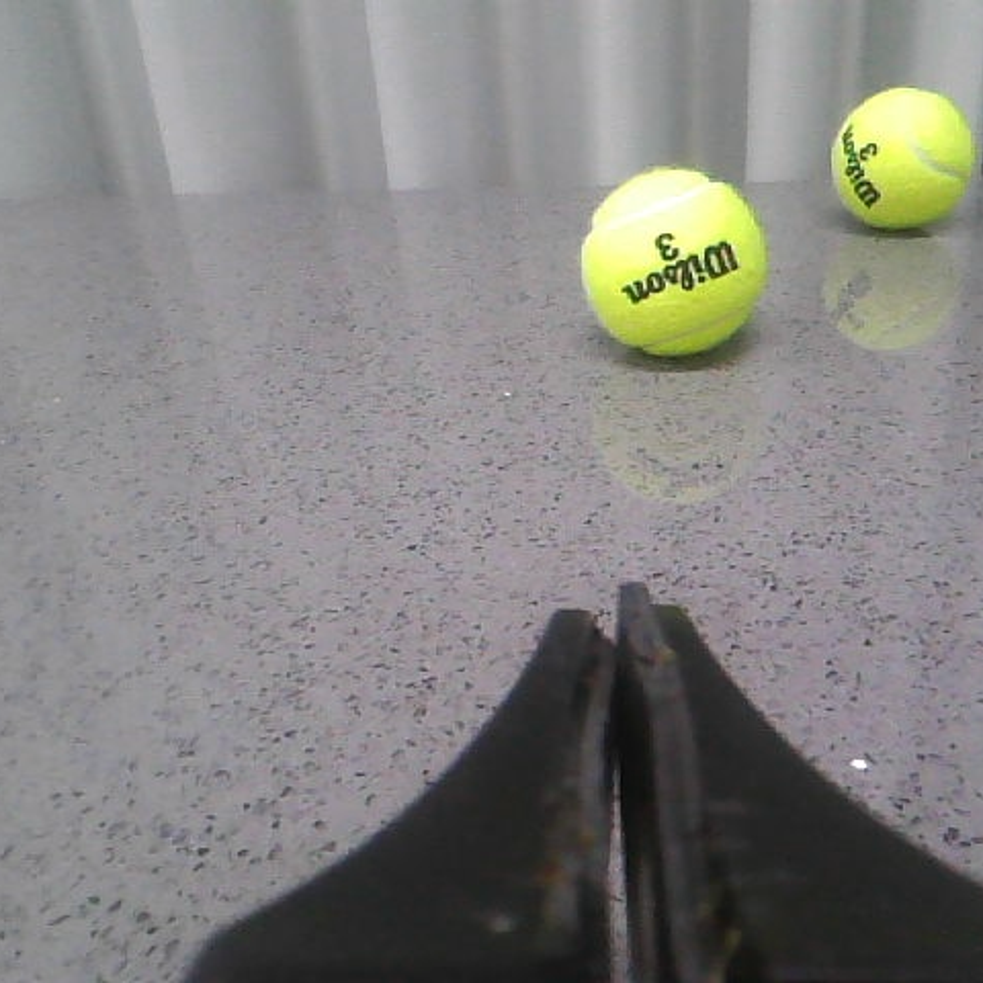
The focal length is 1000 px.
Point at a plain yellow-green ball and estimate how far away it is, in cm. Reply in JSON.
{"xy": [676, 240], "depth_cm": 34.2}
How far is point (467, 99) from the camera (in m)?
0.624
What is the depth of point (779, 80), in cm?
60.2
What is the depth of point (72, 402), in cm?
36.7
